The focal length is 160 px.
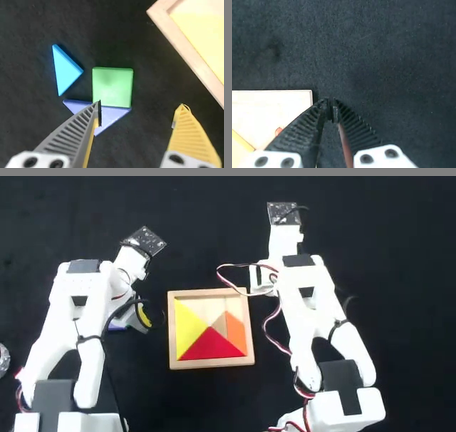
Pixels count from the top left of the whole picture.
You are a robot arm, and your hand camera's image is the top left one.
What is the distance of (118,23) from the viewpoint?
0.425 feet

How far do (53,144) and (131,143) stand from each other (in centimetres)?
9.9

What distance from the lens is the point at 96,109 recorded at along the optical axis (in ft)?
0.375

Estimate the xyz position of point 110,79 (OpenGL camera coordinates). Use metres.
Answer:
(0.002, 0.002, -0.133)

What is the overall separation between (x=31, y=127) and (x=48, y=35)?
0.100m

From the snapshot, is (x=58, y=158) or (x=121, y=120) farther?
(x=121, y=120)

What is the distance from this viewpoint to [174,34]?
12.1 centimetres

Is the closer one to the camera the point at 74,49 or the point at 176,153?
the point at 176,153

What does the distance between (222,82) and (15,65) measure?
18.3 cm

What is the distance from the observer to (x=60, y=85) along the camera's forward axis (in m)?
0.144

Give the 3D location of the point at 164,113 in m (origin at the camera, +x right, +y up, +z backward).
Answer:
(0.052, -0.029, -0.148)

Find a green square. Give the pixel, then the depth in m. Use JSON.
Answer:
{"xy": [113, 87], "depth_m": 0.135}

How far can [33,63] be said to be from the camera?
151 millimetres

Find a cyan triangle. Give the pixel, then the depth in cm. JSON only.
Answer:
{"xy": [65, 69], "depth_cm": 13.8}

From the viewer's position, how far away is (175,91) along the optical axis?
14.0 centimetres

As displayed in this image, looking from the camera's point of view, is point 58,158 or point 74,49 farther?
point 74,49

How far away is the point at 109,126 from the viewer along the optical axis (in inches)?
6.29

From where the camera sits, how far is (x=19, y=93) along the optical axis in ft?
0.534

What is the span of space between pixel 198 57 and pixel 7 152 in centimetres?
22.6

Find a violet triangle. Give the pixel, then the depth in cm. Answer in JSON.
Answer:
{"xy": [108, 116], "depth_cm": 14.5}
